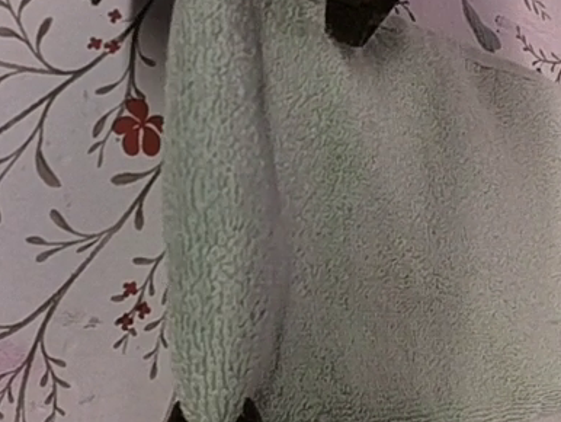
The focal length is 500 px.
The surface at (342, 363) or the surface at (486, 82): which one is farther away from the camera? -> surface at (486, 82)
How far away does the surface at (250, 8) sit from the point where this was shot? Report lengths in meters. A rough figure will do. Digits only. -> 0.13
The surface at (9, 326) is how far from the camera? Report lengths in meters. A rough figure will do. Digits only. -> 0.11
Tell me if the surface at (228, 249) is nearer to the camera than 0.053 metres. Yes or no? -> No.
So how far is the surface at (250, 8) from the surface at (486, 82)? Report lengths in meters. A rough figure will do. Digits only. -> 0.10
